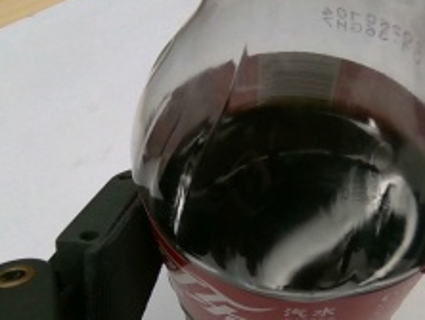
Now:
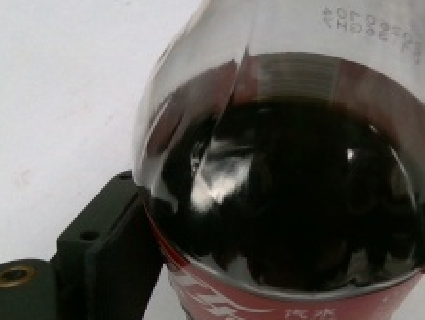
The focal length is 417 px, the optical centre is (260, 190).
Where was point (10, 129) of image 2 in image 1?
hidden
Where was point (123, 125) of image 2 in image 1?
hidden
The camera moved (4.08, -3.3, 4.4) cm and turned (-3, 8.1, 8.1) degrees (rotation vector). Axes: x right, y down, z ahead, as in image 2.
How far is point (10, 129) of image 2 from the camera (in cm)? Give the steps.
Match in image 1: hidden, so can't triangulate
Depth ~ 24.3 cm
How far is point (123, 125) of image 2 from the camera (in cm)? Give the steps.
Match in image 1: hidden, so can't triangulate
Depth ~ 24.9 cm
